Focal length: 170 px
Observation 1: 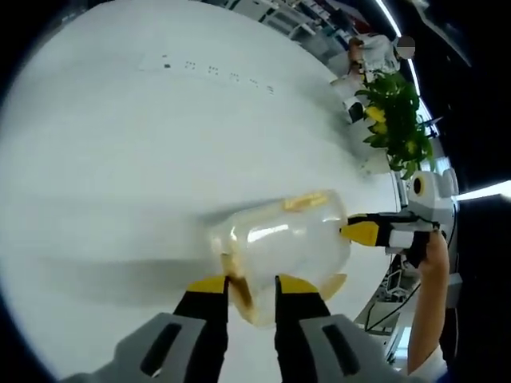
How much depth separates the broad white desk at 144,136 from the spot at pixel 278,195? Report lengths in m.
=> 0.091
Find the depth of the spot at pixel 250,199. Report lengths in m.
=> 0.216
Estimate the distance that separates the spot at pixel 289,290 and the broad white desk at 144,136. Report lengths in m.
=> 0.203
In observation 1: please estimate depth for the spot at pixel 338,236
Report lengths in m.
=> 0.203
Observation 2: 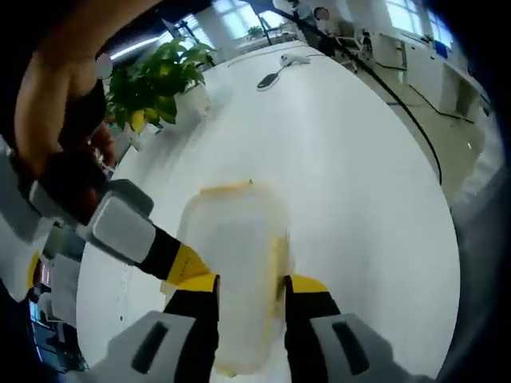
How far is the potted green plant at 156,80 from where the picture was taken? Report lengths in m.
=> 0.295
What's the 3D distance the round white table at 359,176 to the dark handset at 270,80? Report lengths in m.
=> 0.433
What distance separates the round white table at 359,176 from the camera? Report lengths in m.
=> 0.191
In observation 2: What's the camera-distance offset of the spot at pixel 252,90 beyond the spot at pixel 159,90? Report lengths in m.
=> 0.141
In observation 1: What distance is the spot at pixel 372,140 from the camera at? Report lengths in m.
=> 0.369
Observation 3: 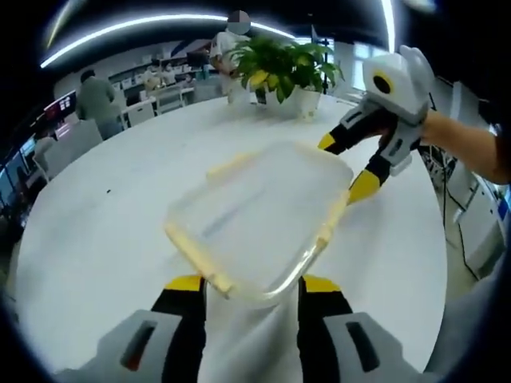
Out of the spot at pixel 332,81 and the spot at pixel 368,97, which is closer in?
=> spot at pixel 368,97
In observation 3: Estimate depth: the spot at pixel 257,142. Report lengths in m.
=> 0.366
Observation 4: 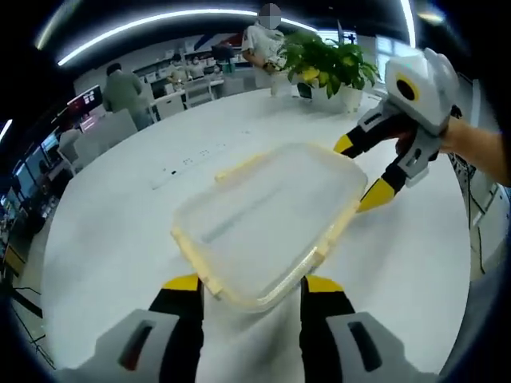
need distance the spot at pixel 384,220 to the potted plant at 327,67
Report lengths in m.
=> 0.474
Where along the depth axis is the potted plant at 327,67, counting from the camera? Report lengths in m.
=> 0.366
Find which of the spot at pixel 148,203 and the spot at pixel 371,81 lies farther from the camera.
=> spot at pixel 371,81
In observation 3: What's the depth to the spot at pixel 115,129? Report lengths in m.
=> 1.535
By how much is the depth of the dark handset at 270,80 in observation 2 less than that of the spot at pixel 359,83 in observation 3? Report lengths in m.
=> 2.415
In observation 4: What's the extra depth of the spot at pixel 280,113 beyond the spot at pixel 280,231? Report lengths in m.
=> 0.341
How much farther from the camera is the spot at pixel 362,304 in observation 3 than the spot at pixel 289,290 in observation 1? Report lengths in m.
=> 0.029
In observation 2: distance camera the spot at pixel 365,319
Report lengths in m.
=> 0.107
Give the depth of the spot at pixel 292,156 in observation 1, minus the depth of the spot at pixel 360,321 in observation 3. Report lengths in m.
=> 0.236
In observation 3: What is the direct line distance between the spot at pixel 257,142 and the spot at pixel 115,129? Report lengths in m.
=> 2.309
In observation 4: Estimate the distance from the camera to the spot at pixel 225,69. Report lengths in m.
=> 3.009
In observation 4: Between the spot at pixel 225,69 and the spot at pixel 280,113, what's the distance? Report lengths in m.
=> 3.723
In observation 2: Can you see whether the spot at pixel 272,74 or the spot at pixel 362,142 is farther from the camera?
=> spot at pixel 272,74
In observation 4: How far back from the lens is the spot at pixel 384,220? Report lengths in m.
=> 0.178
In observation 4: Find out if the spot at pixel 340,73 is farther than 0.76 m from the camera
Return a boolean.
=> false
